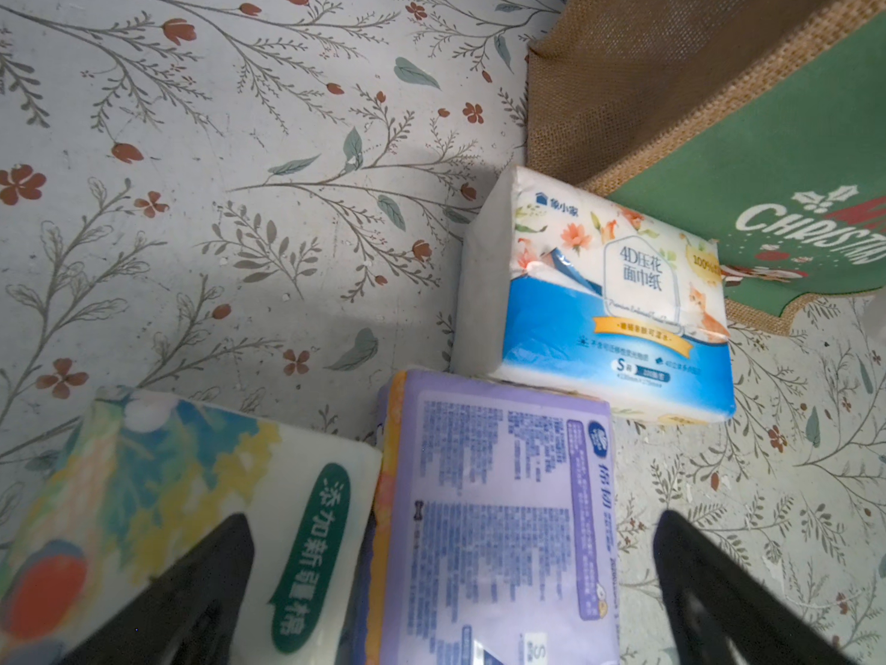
(1) from the fingertips, is the lavender pack at (499, 507) under 10 cm away
Solution: yes
(2) Left of the end effector or right of it, where's the white-blue-orange pack at (612, 306)?
Solution: right
(3) lateral offset of the cartoon-printed white pack at (156, 507) from the gripper fingers? (Unit: cm) Number only. Positive means left.
Solution: 8.0
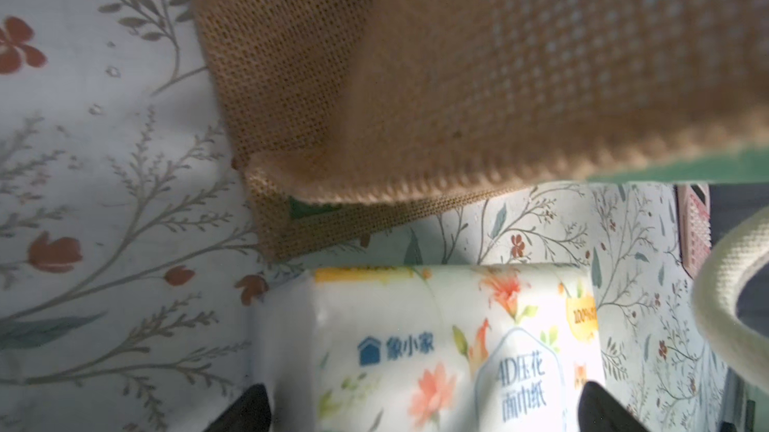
(4) lateral offset of the white-blue-orange pack at (427, 377) from the gripper fingers? (Unit: cm) Number only. Positive means left.
Solution: -0.1
